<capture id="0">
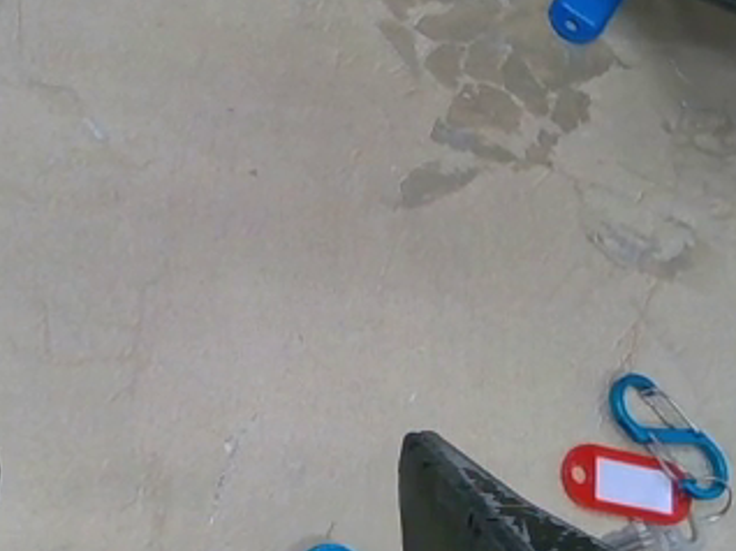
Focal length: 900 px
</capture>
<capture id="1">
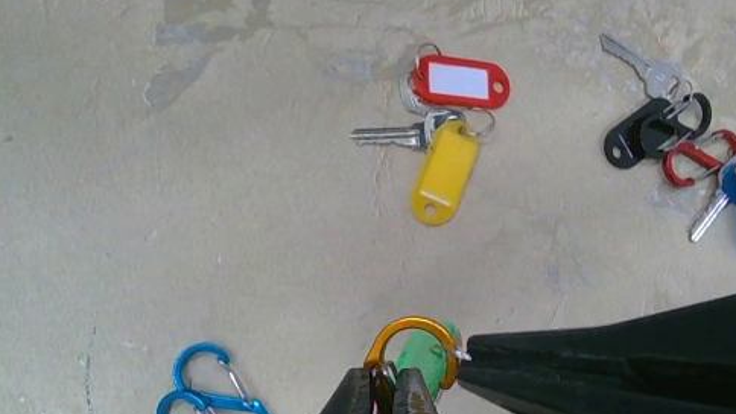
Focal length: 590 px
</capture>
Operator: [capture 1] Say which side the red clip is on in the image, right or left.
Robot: right
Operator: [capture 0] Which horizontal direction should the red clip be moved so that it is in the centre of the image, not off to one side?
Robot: left
